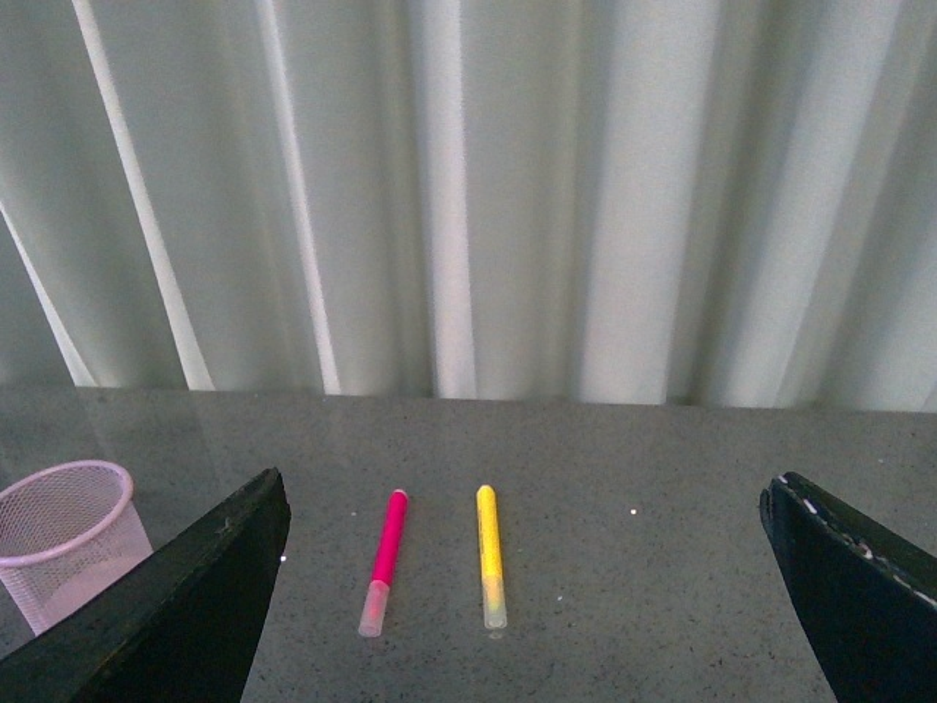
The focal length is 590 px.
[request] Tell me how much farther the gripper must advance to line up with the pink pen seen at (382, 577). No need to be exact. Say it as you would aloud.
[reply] eight inches
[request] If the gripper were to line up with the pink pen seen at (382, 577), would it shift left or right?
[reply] left
